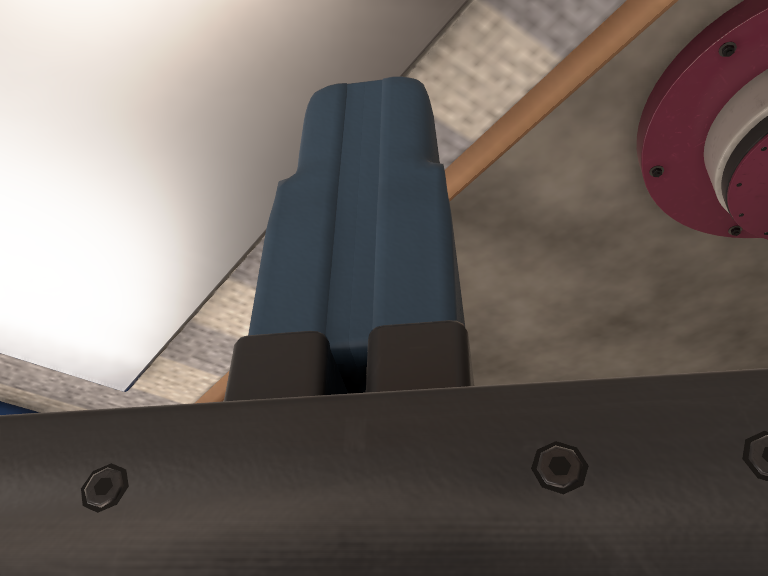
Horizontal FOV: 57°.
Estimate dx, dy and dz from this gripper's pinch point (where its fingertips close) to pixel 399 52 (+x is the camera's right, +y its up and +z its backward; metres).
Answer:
(0.004, 0.044, -0.069)

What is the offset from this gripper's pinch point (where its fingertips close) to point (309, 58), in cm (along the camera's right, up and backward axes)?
(-2.1, 4.3, -7.1)

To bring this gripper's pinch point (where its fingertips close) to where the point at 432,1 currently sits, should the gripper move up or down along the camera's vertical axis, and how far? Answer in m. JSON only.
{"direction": "up", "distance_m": 0.053}

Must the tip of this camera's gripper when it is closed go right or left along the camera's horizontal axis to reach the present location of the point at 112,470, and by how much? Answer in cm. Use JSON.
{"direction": "left", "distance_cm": 2.7}

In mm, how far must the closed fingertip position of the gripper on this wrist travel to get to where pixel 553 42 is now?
106

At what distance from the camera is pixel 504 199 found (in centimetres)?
141.4

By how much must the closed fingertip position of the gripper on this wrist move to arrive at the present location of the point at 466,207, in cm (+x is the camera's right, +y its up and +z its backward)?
(16.9, 14.2, -130.5)

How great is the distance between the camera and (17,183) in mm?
243

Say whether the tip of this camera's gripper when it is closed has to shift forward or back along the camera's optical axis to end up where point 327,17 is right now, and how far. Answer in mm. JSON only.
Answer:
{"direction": "forward", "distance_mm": 61}

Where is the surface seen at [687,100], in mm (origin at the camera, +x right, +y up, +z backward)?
(503, 310, -1161)

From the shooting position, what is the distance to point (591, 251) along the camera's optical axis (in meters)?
1.53

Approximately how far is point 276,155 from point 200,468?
174mm

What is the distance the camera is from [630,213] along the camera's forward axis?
1.44 meters

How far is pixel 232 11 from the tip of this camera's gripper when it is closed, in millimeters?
90

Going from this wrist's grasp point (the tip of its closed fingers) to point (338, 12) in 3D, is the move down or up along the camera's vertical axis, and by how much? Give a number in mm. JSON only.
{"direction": "up", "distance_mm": 52}

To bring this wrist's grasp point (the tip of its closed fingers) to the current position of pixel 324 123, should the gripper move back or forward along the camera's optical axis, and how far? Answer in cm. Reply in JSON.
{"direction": "back", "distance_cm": 2.1}

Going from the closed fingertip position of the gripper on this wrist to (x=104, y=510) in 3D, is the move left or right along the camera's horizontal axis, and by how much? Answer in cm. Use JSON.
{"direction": "left", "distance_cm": 2.7}

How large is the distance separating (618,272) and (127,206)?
1476 millimetres

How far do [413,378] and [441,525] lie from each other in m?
0.02

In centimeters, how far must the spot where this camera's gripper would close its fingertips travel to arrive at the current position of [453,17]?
8.1
